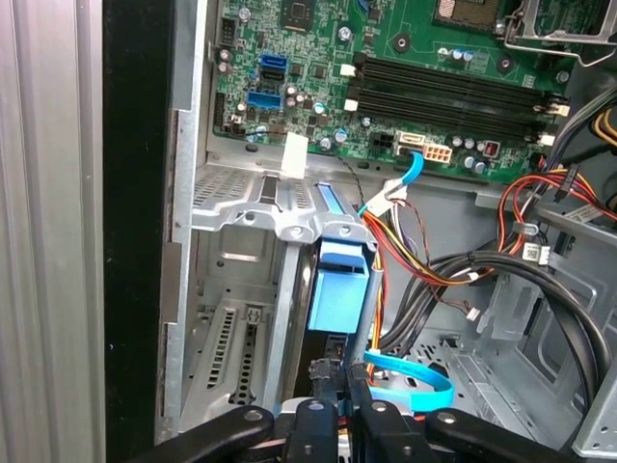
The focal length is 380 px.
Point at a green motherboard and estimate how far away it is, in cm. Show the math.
Pixel: (436, 76)
Endpoints: (217, 67), (560, 96)
Apparent size = sqrt((560 - 217)**2 + (96 - 67)**2) = 344 px
Physical size ~ 23.6 cm
Depth = focal length * physical size / apparent size = 380 * 23.6 / 344 = 26.1 cm
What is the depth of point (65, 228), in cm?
29.9
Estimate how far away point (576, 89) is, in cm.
28.0
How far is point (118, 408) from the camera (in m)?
0.145
